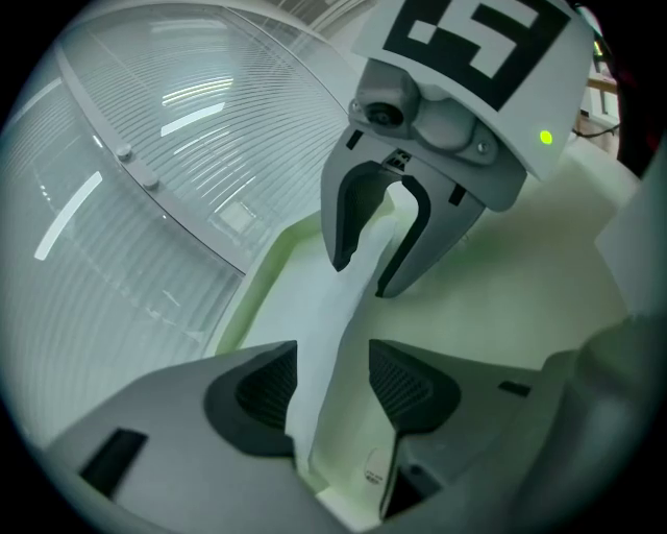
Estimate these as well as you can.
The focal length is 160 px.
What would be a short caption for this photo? Two robot grippers over a pale tray
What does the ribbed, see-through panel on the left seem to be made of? It seems to be made of clear plastic.
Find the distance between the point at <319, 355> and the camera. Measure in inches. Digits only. 4.9
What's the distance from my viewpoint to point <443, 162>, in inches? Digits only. 2.9
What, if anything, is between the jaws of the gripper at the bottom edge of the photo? A thin, white, strip-like item
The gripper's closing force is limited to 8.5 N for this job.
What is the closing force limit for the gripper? The closing force limit is 8.5 N.
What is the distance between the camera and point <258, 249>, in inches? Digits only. 11.1
